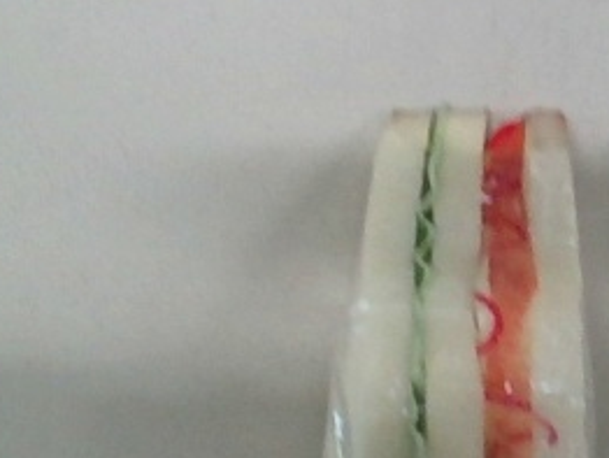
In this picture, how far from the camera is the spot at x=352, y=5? 23.0 cm
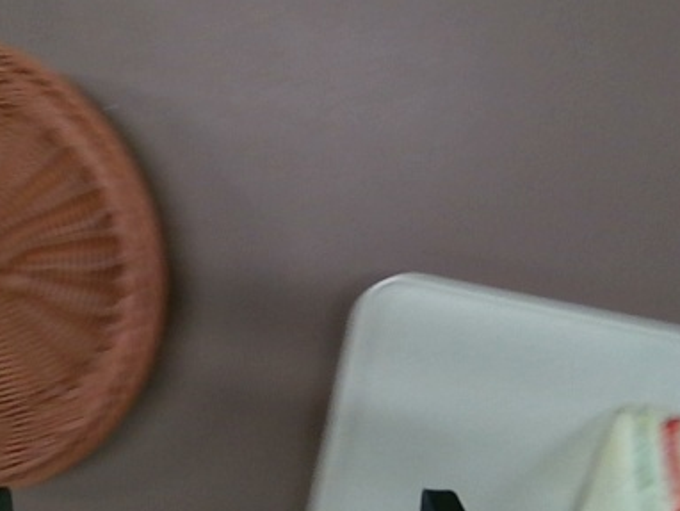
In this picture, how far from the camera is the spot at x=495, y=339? 45.5 cm
